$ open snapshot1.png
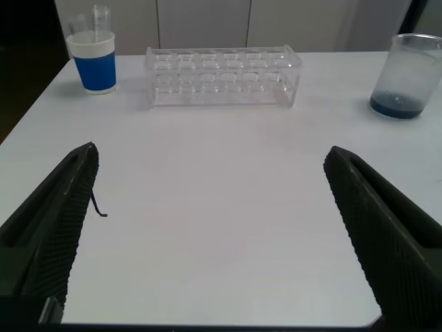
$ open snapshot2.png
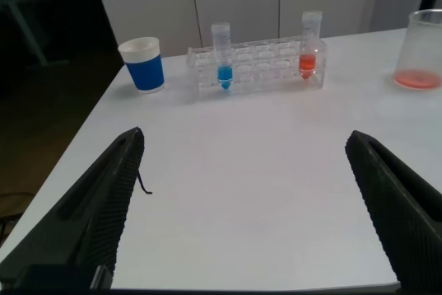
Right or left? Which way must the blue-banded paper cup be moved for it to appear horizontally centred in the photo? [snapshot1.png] right
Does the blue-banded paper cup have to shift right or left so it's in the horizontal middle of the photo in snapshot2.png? right
